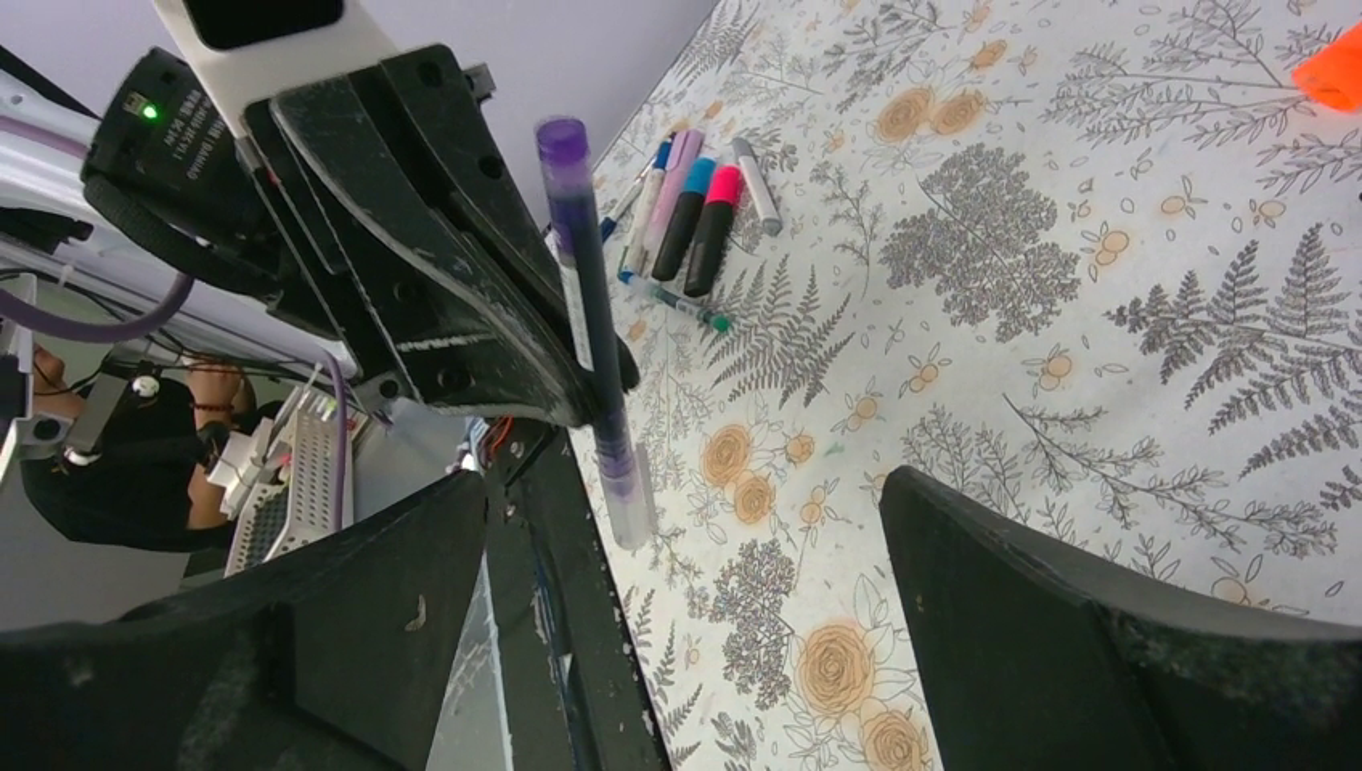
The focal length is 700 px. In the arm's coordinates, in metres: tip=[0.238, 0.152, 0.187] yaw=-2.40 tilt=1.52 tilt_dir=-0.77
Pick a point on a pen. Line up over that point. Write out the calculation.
Pen: pixel (559, 135)
Going straight down, the gripper lands at: (1040, 647)
Error right in the picture ≈ 0.025 m (measured parallel to the ground, though from here the point appears left of the landing spot)
Error up in the picture ≈ 0.038 m
Picture right, in the arm's axes = (cos(yaw), sin(yaw)) = (cos(-2.40), sin(-2.40)) = (-0.737, -0.675)
Picture up, in the arm's axes = (-sin(yaw), cos(yaw)) = (0.675, -0.737)
Move = error right · picture right + error up · picture up = 0.025 · (-0.737, -0.675) + 0.038 · (0.675, -0.737) = (0.007, -0.045) m
Goal = tip + move = (0.238, 0.152) + (0.007, -0.045) = (0.245, 0.107) m
Distance to move = √(0.007² + (-0.045)²) = 0.046 m
Already lined up (within 0.02 m)? 0.046 ≥ 0.02, so no
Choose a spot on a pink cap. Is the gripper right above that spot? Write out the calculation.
Pink cap: pixel (725, 185)
Going straight down, the gripper lands at: (1040, 647)
Error right in the picture ≈ -0.125 m
Error up in the picture ≈ 0.360 m
Picture right, in the arm's axes = (cos(yaw), sin(yaw)) = (cos(-2.40), sin(-2.40)) = (-0.737, -0.675)
Picture up, in the arm's axes = (-sin(yaw), cos(yaw)) = (0.675, -0.737)
Move = error right · picture right + error up · picture up = -0.125 · (-0.737, -0.675) + 0.360 · (0.675, -0.737) = (0.335, -0.181) m
Goal = tip + move = (0.238, 0.152) + (0.335, -0.181) = (0.573, -0.029) m
Distance to move = √(0.335² + (-0.181)²) = 0.381 m
Lined up (within 0.02 m)? 0.381 ≥ 0.02, so no
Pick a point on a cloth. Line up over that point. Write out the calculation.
Cloth: pixel (1043, 305)
Going straight down, the gripper lands at: (1040, 647)
Error right in the picture ≈ 0.043 m
Error up in the picture ≈ 0.139 m
Picture right, in the arm's axes = (cos(yaw), sin(yaw)) = (cos(-2.40), sin(-2.40)) = (-0.737, -0.675)
Picture up, in the arm's axes = (-sin(yaw), cos(yaw)) = (0.675, -0.737)
Move = error right · picture right + error up · picture up = 0.043 · (-0.737, -0.675) + 0.139 · (0.675, -0.737) = (0.062, -0.131) m
Goal = tip + move = (0.238, 0.152) + (0.062, -0.131) = (0.300, 0.021) m
Distance to move = √(0.062² + (-0.131)²) = 0.145 m
Already lined up (within 0.02 m)? 0.145 ≥ 0.02, so no
